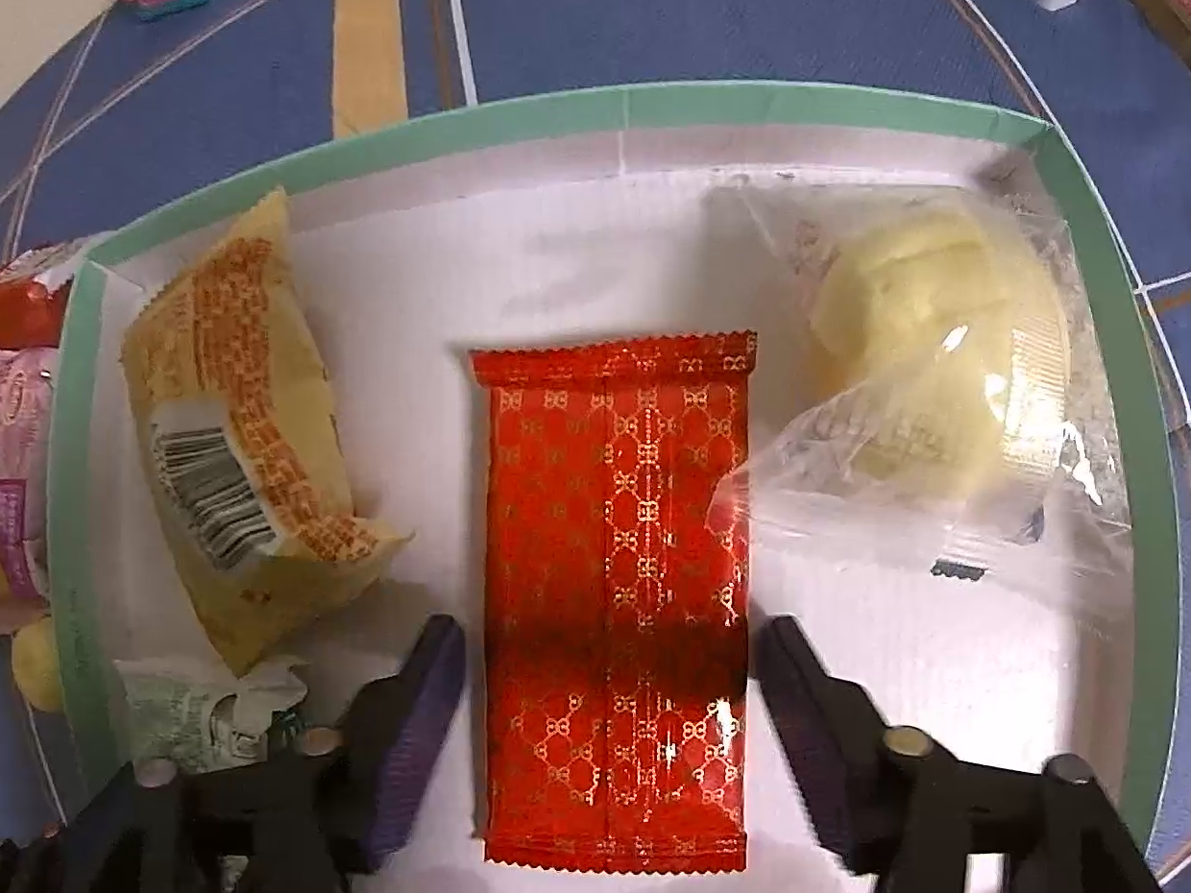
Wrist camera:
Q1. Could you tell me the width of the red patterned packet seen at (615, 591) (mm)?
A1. 55 millimetres

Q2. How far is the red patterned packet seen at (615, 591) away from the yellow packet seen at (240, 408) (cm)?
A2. 8.6 centimetres

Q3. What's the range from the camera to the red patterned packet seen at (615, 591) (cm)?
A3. 11.9 centimetres

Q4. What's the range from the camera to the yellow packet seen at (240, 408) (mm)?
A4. 104 millimetres

